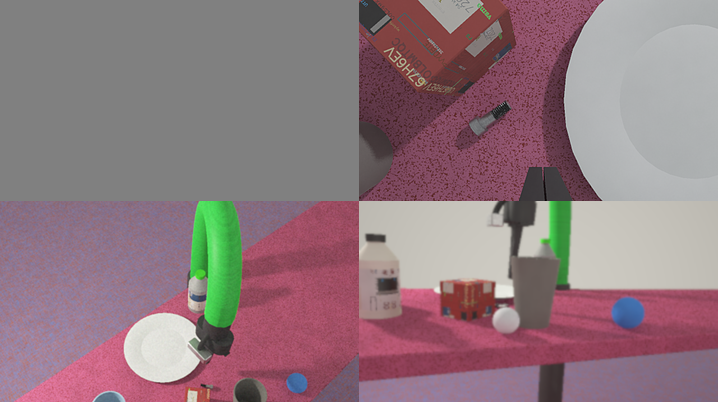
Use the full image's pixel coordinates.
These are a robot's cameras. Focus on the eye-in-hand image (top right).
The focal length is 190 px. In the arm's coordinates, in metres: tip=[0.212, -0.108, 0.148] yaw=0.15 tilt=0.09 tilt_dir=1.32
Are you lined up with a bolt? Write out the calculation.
Bolt: pixel (489, 119)
Where the gripper would land: (537, 148)
Error right in the picture ≈ -0.039 m
Error up in the picture ≈ 0.027 m
Picture right, in the arm's axes = (cos(yaw), sin(yaw)) = (cos(0.15), sin(0.15)) = (0.989, 0.149)
Picture up, in the arm's axes = (-sin(yaw), cos(yaw)) = (-0.149, 0.989)
Move = error right × picture right + error up × picture up = -0.039 × (0.989, 0.149) + 0.027 × (-0.149, 0.989) = (-0.043, 0.021) m
Target = tip + move = (0.212, -0.108) + (-0.043, 0.021) = (0.169, -0.087) m
Length of the move = √((-0.043)² + 0.021²) = 0.048 m
Lined up (within 0.02 m)? 0.048 ≥ 0.02, so no
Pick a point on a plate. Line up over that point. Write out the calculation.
Plate: pixel (646, 100)
Where the gripper would land: (537, 148)
Error right in the picture ≈ 0.095 m
Error up in the picture ≈ 0.042 m
Picture right, in the arm's axes = (cos(yaw), sin(yaw)) = (cos(0.15), sin(0.15)) = (0.989, 0.149)
Picture up, in the arm's axes = (-sin(yaw), cos(yaw)) = (-0.149, 0.989)
Move = error right × picture right + error up × picture up = 0.095 × (0.989, 0.149) + 0.042 × (-0.149, 0.989) = (0.088, 0.056) m
Target = tip + move = (0.212, -0.108) + (0.088, 0.056) = (0.300, -0.052) m
Length of the move = √(0.088² + 0.056²) = 0.104 m
Lined up already (within 0.02 m)? 0.104 ≥ 0.02, so no
